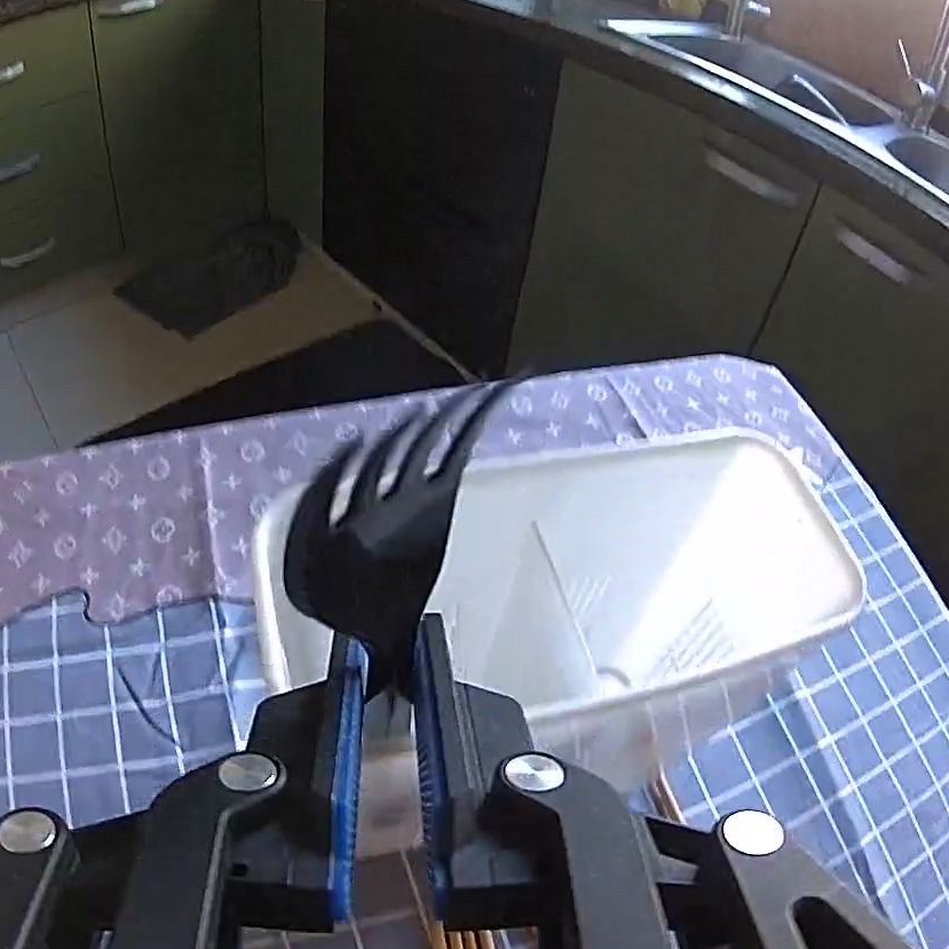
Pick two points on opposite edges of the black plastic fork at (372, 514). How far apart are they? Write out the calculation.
Physical span: about 2.7 cm
Edge pixels: (304, 491), (446, 540)
Span in the image = sqrt((446 - 304)^2 + (540 - 491)^2) = 150 px
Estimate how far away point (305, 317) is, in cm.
161.9
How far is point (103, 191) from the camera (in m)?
1.462
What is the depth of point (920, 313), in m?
0.578
